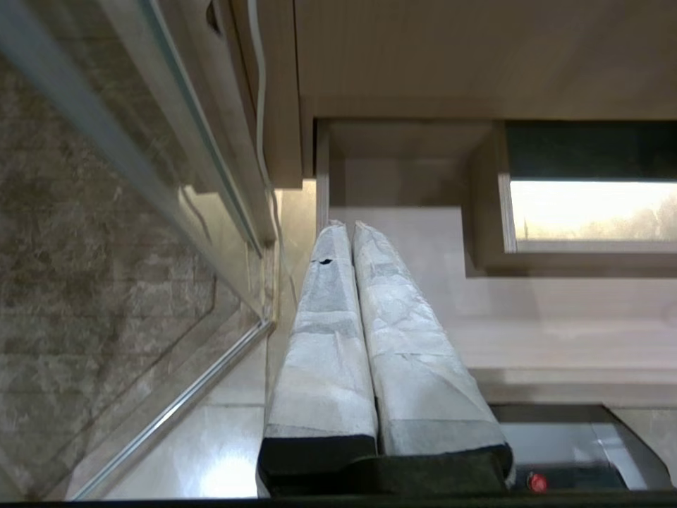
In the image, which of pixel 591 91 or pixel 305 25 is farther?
pixel 591 91

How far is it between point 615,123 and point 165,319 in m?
0.905

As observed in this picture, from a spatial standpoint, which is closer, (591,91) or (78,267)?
(591,91)

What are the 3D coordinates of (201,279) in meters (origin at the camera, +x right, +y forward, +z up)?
(-0.276, 0.891, -0.050)

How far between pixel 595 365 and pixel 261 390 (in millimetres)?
573

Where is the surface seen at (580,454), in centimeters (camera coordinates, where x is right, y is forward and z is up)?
(36.6, 71.8, -30.6)

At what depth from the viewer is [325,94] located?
0.546m

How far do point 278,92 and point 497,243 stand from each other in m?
0.360

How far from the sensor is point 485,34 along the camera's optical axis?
1.546 ft

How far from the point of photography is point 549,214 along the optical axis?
0.823 metres

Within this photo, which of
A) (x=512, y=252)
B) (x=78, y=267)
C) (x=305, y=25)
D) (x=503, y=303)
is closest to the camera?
(x=305, y=25)

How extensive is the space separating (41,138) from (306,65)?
73.3 centimetres

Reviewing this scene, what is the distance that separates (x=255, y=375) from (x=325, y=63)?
600mm

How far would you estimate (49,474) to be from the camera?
30.56 inches

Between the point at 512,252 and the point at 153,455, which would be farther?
the point at 153,455

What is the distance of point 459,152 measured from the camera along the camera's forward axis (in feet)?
2.464

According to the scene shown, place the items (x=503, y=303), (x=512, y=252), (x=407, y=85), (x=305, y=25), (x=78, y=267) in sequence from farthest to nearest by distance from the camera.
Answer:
(x=78, y=267) → (x=503, y=303) → (x=512, y=252) → (x=407, y=85) → (x=305, y=25)

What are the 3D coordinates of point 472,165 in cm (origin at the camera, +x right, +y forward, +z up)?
(21.0, 74.8, 14.1)

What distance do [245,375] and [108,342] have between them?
0.267 m

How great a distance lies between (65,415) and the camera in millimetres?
798

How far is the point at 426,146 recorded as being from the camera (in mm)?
731

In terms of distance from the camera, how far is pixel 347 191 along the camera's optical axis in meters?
0.752

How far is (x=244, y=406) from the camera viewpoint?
0.856 metres
